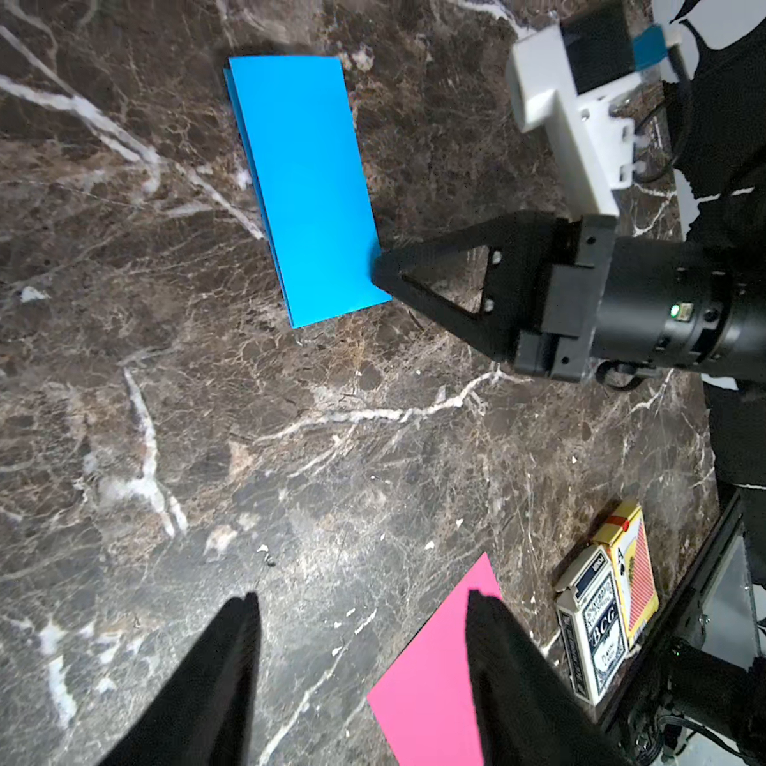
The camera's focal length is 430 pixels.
From the end effector fingertips to the pink paper at 420,698 it is 224 mm.
The blue paper at 288,91 is positioned to the gripper's left.
The forward offset of the blue paper at 288,91 from the gripper's fingertips along the approach axis is 180 mm.
In the wrist camera frame, the gripper points at the blue paper at 288,91 by going up.
